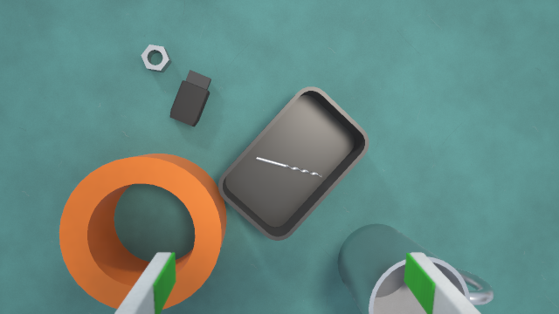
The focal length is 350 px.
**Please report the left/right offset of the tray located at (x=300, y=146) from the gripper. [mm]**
right 18 mm

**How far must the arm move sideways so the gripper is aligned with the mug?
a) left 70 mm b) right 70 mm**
b) right 70 mm

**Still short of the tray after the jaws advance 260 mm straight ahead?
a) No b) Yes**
a) No

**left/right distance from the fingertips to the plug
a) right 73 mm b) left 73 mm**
b) left 73 mm

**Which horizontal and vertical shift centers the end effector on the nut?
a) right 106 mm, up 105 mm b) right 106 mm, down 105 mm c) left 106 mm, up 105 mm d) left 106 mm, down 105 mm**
c) left 106 mm, up 105 mm

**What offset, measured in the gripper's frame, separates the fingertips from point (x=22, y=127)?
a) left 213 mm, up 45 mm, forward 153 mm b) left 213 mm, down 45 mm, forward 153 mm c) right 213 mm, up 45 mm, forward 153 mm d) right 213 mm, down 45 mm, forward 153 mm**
a) left 213 mm, up 45 mm, forward 153 mm

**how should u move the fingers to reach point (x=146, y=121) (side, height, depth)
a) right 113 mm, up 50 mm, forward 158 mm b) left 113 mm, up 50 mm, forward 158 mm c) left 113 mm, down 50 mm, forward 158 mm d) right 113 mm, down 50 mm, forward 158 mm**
b) left 113 mm, up 50 mm, forward 158 mm

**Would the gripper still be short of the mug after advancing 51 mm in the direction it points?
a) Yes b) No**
a) Yes

